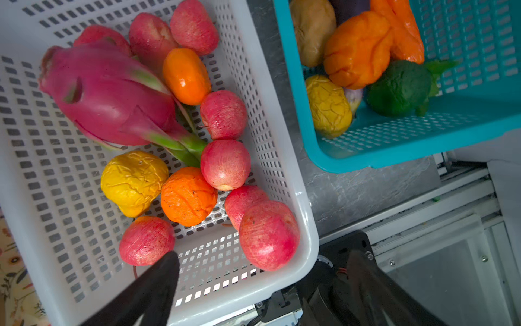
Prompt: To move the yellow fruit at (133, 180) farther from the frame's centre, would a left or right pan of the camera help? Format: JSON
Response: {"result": "right"}

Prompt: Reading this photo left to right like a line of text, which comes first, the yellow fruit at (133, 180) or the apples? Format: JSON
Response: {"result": "the yellow fruit"}

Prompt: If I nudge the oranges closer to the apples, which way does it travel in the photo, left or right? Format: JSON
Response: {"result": "right"}

